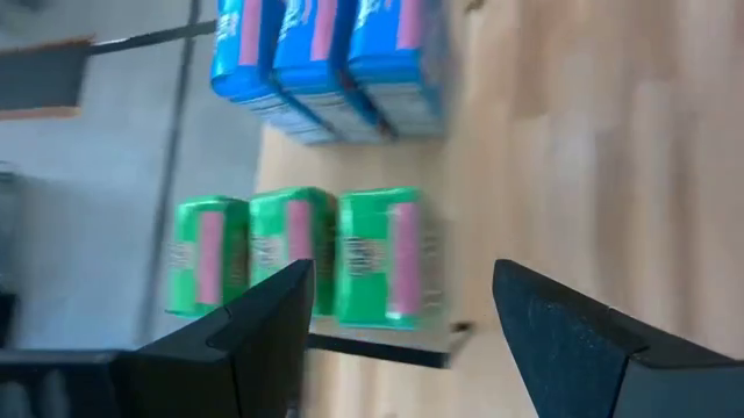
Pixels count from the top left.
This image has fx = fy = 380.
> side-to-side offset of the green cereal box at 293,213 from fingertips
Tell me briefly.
2.1 inches to the left, more or less.
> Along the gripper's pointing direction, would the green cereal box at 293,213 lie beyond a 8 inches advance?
No.
